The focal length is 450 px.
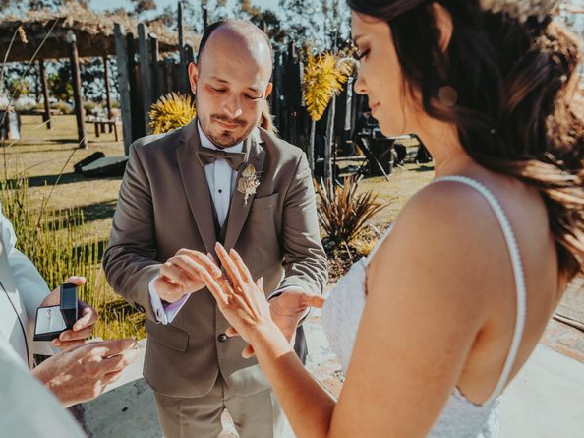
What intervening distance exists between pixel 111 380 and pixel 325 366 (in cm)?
204

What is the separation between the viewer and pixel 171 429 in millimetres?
2116

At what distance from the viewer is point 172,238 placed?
78.1 inches

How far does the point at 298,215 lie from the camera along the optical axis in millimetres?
2088

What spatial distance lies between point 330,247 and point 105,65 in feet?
61.0

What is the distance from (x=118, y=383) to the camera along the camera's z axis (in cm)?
311

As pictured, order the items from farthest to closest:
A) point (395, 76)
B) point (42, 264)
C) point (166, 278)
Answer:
1. point (42, 264)
2. point (166, 278)
3. point (395, 76)

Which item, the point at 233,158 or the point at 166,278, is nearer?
the point at 166,278

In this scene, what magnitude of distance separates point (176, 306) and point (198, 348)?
0.26 metres

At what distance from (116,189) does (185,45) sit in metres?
3.29

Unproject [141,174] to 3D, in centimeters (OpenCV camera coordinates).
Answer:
(-67, -20, 197)

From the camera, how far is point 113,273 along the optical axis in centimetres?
193

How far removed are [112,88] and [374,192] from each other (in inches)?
1832

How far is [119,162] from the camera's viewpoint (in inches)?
397

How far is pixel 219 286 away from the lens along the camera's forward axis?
1.40 meters

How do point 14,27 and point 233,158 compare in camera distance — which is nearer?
point 233,158

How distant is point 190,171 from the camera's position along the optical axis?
197cm

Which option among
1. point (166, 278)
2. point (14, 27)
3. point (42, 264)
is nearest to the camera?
point (166, 278)

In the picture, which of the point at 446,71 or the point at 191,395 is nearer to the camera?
the point at 446,71

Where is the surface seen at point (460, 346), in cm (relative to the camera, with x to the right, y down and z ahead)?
(32, 24, 85)

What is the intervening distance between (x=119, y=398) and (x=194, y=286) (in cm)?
183

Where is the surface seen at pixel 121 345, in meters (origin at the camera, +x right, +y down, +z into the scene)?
(-0.57, 0.42, 1.48)

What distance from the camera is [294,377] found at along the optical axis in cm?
114
